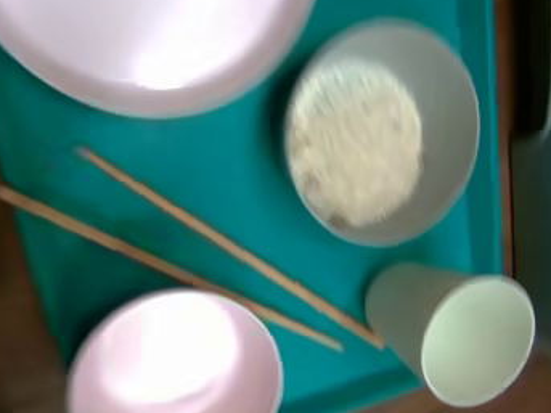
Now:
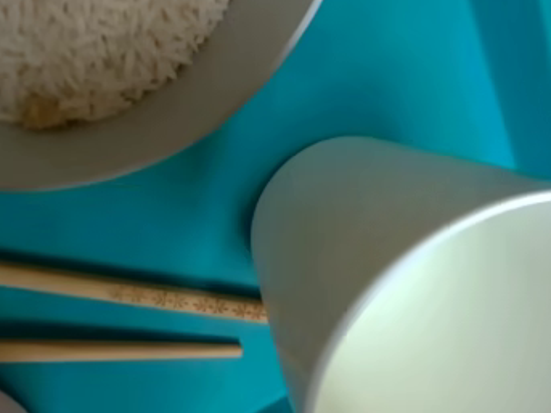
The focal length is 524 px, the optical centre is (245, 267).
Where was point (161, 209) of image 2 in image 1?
[337, 269]
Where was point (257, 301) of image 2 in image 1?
[358, 324]
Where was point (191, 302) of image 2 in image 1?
[335, 314]
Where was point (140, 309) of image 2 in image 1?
[311, 311]
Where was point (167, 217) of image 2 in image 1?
[338, 274]
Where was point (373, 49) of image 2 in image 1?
[432, 233]
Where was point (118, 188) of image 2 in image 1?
[326, 255]
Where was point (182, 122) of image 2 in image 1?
[391, 236]
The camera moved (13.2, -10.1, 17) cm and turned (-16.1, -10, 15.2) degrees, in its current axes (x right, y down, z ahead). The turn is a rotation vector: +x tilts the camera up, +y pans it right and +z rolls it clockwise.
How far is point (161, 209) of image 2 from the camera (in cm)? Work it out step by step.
Match in image 1: (337, 269)
Lens distortion: small
Without the rotation = (337, 269) rotated by (16.1, 10, -15.2) degrees = (418, 76)
Disparity in x = 418 - 161 = 257 px
Pixels from centre = 418 - 245 = 173 px
Depth = (focal length · move right - pixels from centre · move ahead) / disparity = (524 · 13.2 - 173 · 17) / 257 = (6916.8 - 2941) / 257 = 3975.8 / 257 = 15.5 cm
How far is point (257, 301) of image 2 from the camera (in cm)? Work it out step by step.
Match in image 1: (358, 324)
Lens distortion: small
Without the rotation = (358, 324) rotated by (16.1, 10, -15.2) degrees = (453, 129)
Disparity in x = 453 - 257 = 196 px
Pixels from centre = 453 - 245 = 208 px
Depth = (focal length · move right - pixels from centre · move ahead) / disparity = (524 · 13.2 - 208 · 17) / 196 = (6916.8 - 3536) / 196 = 3380.8 / 196 = 17.2 cm
